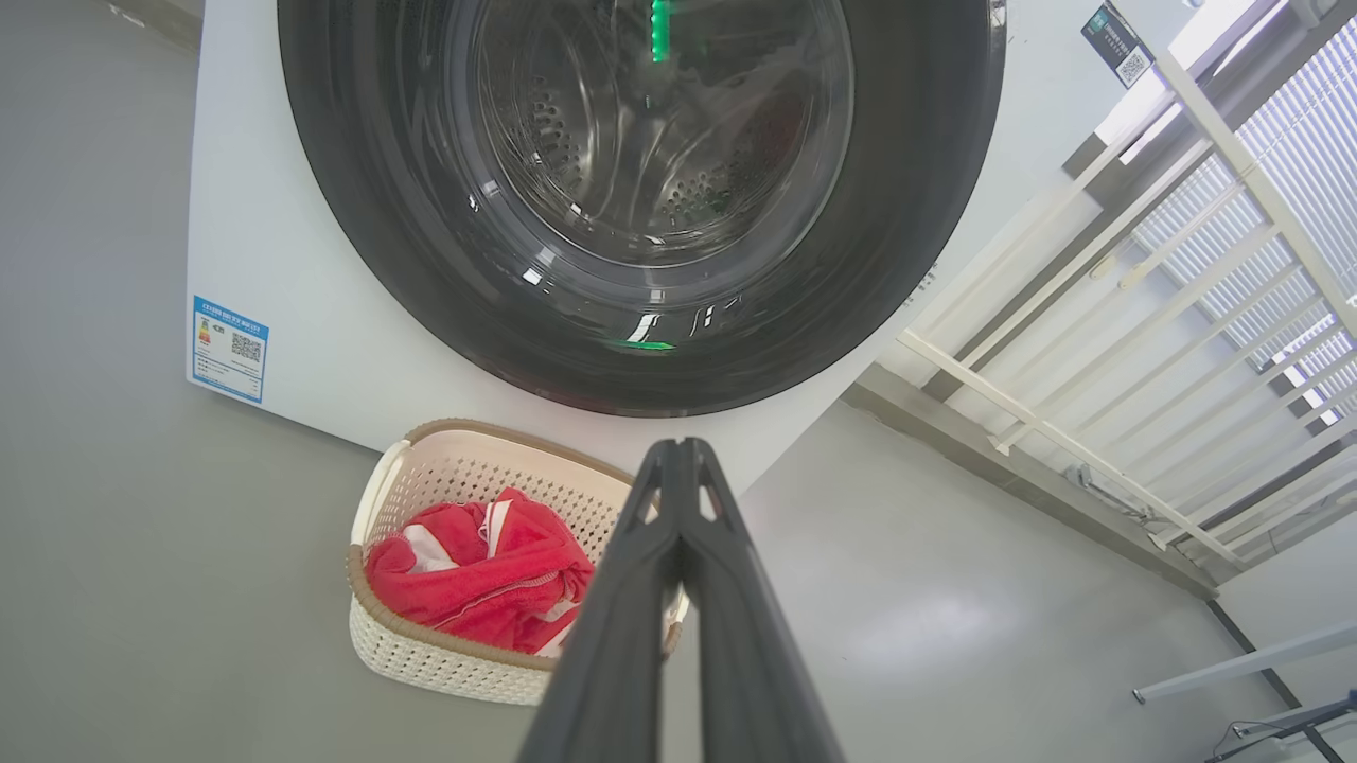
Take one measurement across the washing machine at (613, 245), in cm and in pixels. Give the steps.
True size ≈ 61.4 cm
Opposite edges: (189, 245), (944, 245)
Size in the image = 944 - 189 = 755 px
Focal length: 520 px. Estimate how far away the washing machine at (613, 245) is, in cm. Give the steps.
Depth = focal length · true size / size in the image = 520 · 61.4 / 755 = 42.3 cm
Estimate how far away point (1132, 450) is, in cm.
181.9
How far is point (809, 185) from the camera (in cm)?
40.8
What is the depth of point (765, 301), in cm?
43.9
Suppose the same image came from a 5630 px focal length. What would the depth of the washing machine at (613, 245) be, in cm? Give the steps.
Depth = focal length · true size / size in the image = 5630 · 61.4 / 755 = 457.9 cm
